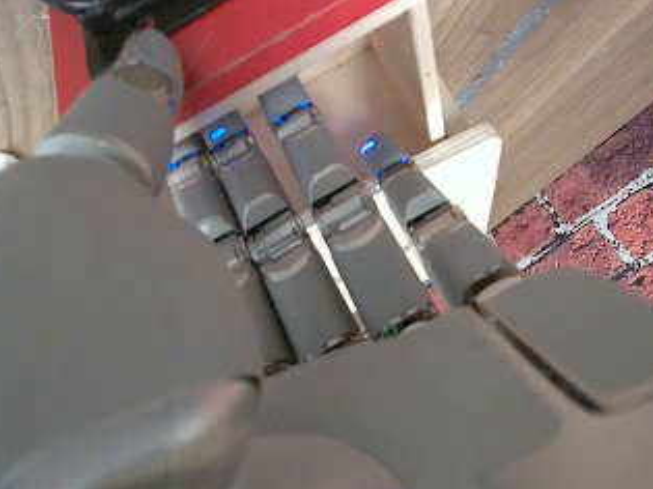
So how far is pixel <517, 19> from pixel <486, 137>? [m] 0.161
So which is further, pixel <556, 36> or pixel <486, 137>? pixel <556, 36>
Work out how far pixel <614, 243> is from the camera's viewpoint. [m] 0.527
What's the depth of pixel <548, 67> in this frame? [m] 0.361
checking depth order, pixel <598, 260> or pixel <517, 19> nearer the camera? pixel <517, 19>
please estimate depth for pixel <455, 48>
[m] 0.305
